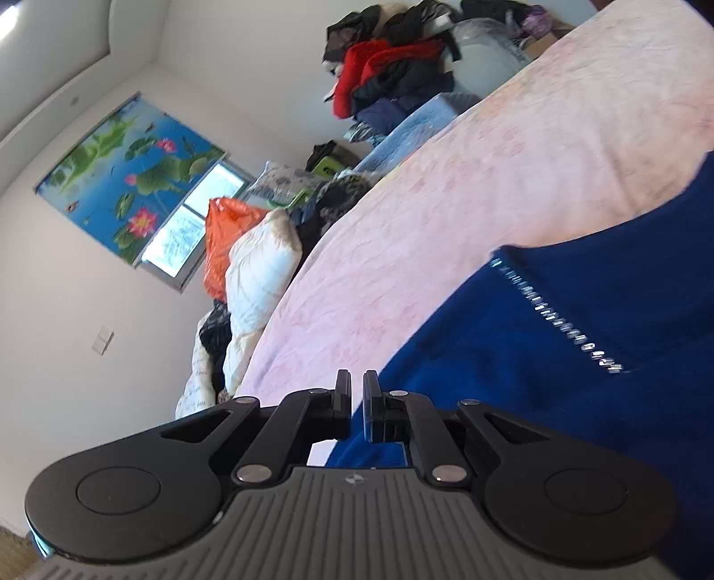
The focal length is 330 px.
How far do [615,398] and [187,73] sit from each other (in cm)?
343.5

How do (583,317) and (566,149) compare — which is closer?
(583,317)

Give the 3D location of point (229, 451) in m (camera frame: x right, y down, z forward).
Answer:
(-0.028, 0.035, 0.067)

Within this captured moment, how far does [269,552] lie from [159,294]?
2.263m

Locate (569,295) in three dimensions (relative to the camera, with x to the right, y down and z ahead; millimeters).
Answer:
(125, -3, 163)

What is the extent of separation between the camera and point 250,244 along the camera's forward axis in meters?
0.880

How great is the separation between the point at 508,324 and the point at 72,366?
90.18 inches

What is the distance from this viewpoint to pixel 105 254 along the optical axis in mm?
1750

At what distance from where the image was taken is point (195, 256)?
211.3 cm

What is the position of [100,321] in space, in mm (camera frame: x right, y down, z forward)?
(-1597, 128, 1660)

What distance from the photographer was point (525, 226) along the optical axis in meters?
0.231

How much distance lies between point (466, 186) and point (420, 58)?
1.380 metres

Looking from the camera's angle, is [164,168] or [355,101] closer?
[355,101]

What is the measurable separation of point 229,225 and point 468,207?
3.186 feet

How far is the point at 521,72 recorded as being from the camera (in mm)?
377

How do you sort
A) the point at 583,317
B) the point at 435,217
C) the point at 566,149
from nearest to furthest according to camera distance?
1. the point at 583,317
2. the point at 566,149
3. the point at 435,217

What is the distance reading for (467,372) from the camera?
20.1 centimetres

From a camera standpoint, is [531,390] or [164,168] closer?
[531,390]

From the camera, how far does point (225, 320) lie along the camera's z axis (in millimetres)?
996

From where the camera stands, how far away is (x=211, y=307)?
207.9 centimetres

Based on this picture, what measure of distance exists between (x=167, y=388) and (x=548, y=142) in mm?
2171

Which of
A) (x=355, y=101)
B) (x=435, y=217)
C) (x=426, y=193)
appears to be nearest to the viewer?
(x=435, y=217)

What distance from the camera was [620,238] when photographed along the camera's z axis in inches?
5.74
